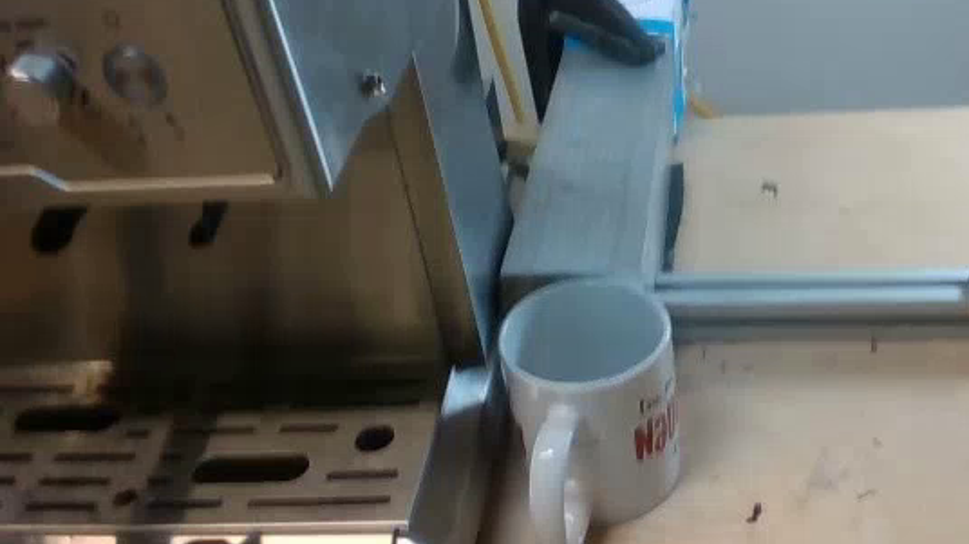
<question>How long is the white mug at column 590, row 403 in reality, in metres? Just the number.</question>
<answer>0.121</answer>
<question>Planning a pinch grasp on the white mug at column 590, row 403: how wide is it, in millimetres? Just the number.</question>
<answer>76</answer>
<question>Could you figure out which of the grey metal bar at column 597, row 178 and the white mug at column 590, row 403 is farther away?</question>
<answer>grey metal bar</answer>
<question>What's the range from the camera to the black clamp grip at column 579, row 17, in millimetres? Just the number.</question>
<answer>792</answer>
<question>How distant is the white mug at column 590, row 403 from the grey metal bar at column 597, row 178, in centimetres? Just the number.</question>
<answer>21.1</answer>
